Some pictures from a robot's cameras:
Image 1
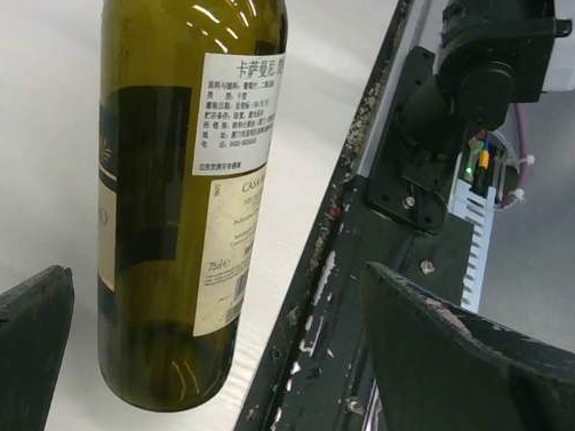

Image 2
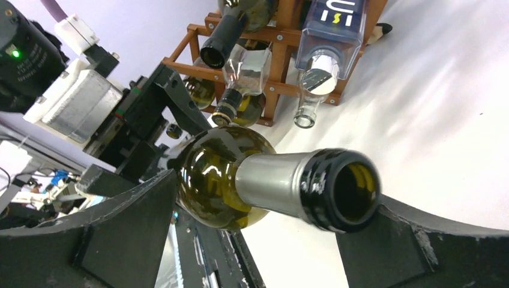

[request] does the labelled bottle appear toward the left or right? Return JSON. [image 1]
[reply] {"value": "left"}
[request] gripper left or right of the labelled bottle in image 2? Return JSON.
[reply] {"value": "left"}
